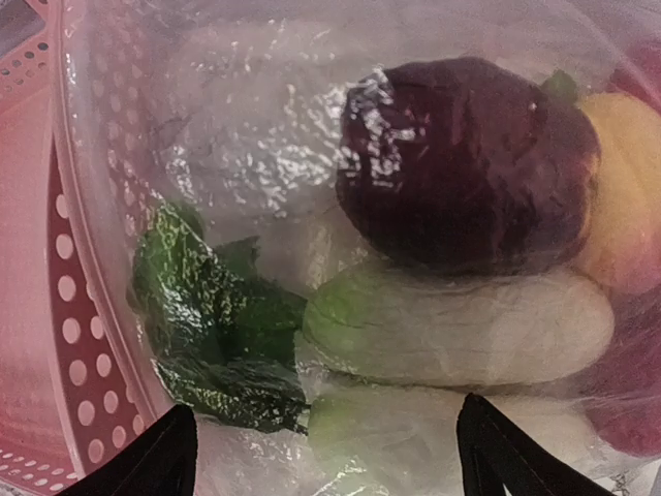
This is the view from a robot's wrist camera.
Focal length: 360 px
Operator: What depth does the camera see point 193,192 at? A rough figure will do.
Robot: 17 cm.
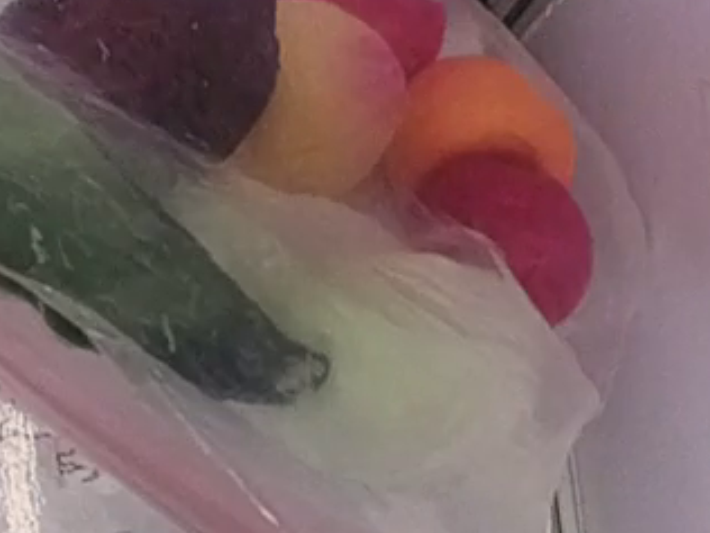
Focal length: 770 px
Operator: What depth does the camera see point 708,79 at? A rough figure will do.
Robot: 28 cm.
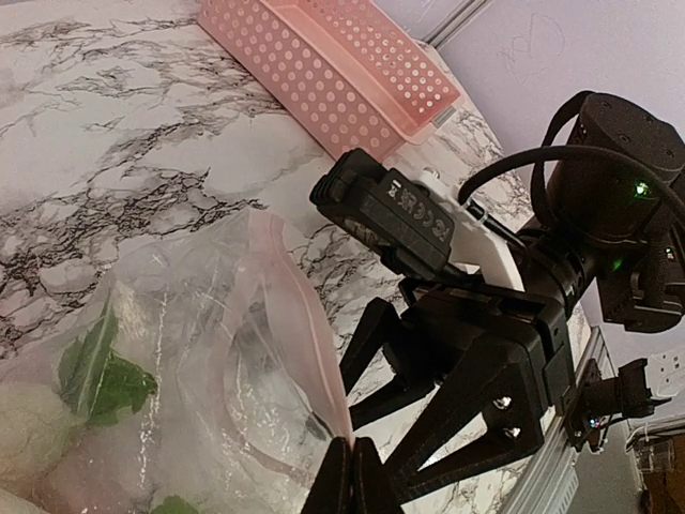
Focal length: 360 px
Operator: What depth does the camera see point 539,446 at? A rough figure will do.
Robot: 13 cm.
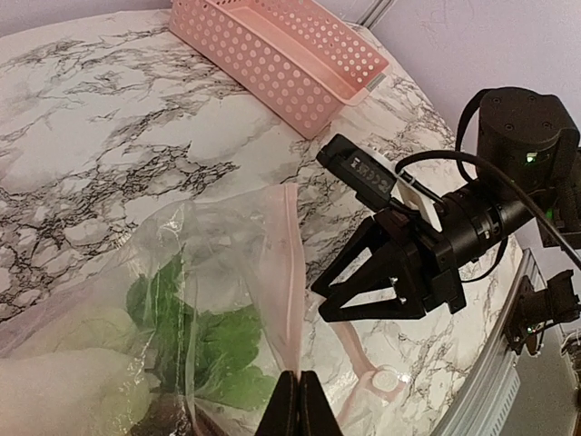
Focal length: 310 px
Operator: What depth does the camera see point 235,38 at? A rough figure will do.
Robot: 31 cm.
